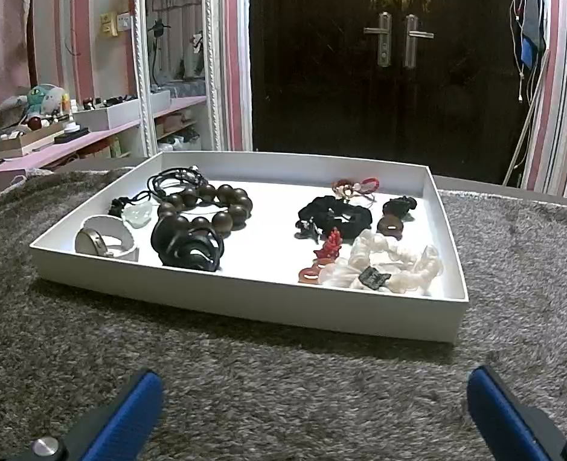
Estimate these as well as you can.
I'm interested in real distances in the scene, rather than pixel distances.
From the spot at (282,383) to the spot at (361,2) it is 180.7 cm.
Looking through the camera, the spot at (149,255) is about 30.4 cm away.
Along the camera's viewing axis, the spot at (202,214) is 37.3 cm out.
